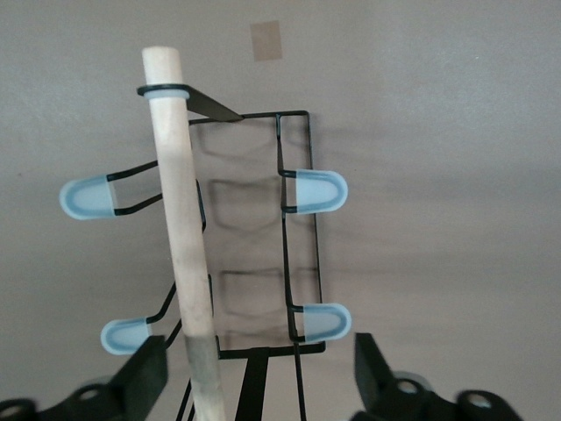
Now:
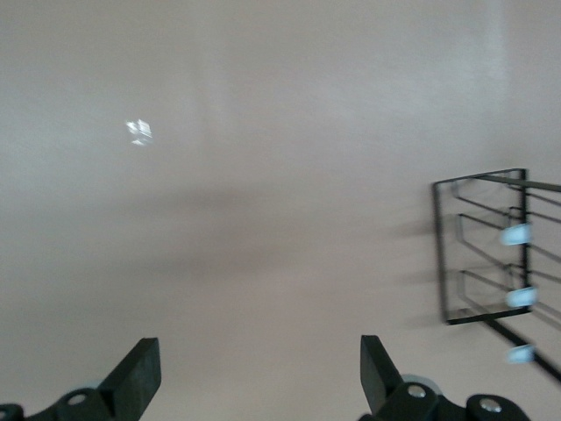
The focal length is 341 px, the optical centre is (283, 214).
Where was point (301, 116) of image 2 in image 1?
[546, 39]
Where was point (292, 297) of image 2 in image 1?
[461, 334]
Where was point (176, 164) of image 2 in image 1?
[319, 100]
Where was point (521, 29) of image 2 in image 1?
out of view
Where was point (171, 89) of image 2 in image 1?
out of view
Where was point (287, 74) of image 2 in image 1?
out of view
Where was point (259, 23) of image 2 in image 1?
out of view
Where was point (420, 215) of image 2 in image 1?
out of view
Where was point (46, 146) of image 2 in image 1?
[104, 44]
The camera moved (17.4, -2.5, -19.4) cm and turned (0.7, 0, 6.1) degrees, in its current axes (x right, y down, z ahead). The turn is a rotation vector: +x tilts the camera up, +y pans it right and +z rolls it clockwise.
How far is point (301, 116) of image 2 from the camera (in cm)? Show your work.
Match in image 1: (546, 39)
Lens distortion: small
Corrected for the turn = (546, 39) rotated by (-0.7, 0, -6.1) degrees = (525, 18)
Disparity in x = 525 − 301 = 224 px
Pixels from centre = 525 − 283 = 242 px
Depth = (focal length × move right − pixels from centre × move ahead) / disparity = (341 × 17.4 − 242 × (-19.4)) / 224 = (5933.4 − (-4694.8)) / 224 = 10628.2 / 224 = 47.4 cm
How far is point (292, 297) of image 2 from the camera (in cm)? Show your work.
Match in image 1: (461, 334)
Lens distortion: small
Corrected for the turn = (461, 334) rotated by (-0.7, 0, -6.1) degrees = (474, 319)
Disparity in x = 474 − 292 = 182 px
Pixels from centre = 474 − 283 = 191 px
Depth = (focal length × move right − pixels from centre × move ahead) / disparity = (341 × 17.4 − 191 × (-19.4)) / 182 = (5933.4 − (-3705.4)) / 182 = 9638.8 / 182 = 53.0 cm
